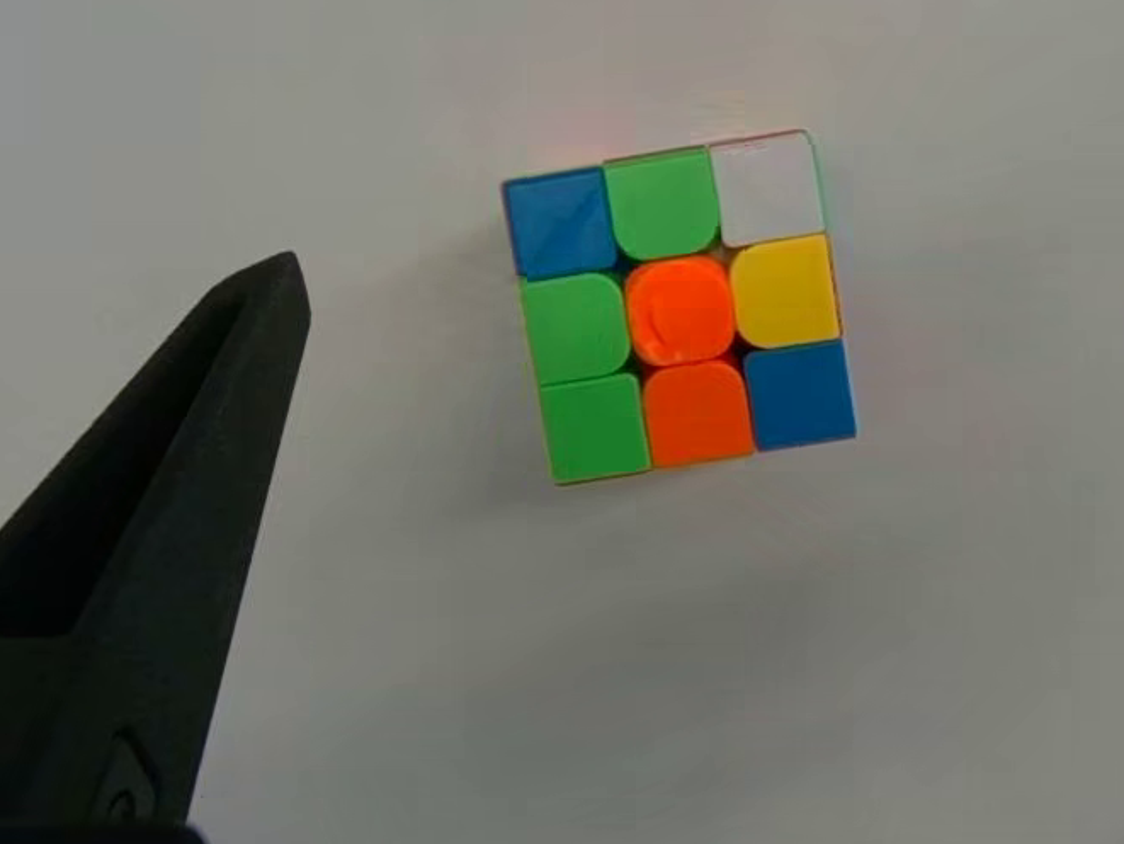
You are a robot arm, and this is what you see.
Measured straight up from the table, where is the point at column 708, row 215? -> It's 58 millimeters up.
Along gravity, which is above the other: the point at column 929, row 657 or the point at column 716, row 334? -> It's the point at column 716, row 334.
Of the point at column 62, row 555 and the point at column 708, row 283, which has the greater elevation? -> It's the point at column 62, row 555.
